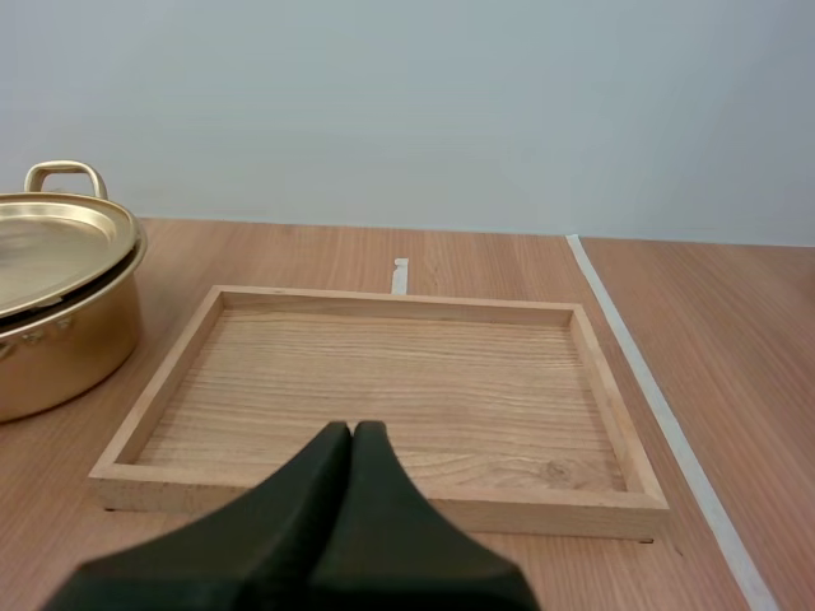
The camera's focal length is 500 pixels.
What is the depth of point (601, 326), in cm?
36.2
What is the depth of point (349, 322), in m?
0.34
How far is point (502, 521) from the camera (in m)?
0.22
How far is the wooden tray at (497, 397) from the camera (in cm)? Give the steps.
Physical span ~ 25.8 cm
Edge pixels: (141, 397), (631, 423)
Span in the image = sqrt((631 - 141)**2 + (423 - 397)**2) = 491 px
Distance from the camera = focal length * physical span / span in the image = 500 * 25.8 / 491 = 26.3 cm
